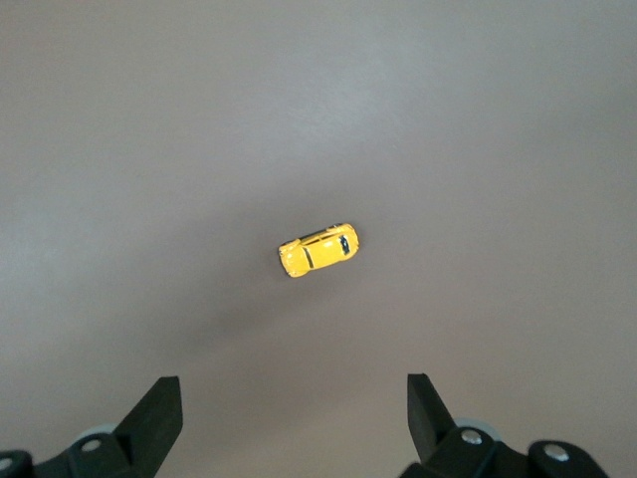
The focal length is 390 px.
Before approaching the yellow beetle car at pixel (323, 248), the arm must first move 0.018 metres to the right and 0.010 metres up.
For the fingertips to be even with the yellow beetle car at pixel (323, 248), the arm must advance 0.342 metres.
